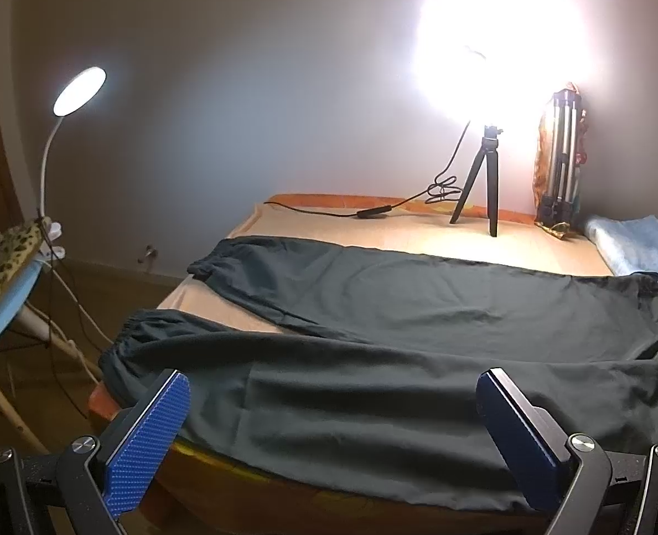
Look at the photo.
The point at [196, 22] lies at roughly 558 mm from the camera.
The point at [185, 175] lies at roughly 782 mm from the camera.
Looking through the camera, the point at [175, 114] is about 695 mm away.
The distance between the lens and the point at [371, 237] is 547 mm.
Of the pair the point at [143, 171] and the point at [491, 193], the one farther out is the point at [143, 171].
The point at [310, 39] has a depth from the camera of 541 mm.
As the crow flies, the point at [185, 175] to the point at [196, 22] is 383 mm.
